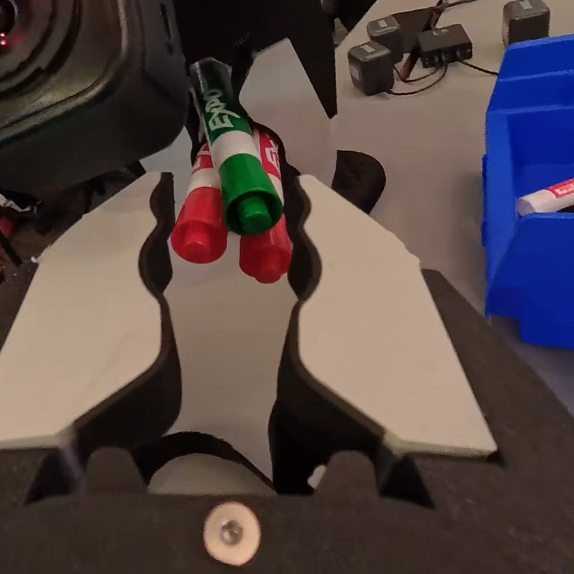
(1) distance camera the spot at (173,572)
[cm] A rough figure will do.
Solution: 5 centimeters, roughly.
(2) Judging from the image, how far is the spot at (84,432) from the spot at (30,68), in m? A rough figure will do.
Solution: That's roughly 0.06 meters.
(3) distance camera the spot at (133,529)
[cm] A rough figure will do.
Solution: Around 5 centimeters.
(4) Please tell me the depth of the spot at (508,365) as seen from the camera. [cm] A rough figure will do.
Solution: Somewhere near 8 centimeters.
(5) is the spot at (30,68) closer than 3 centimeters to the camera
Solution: no
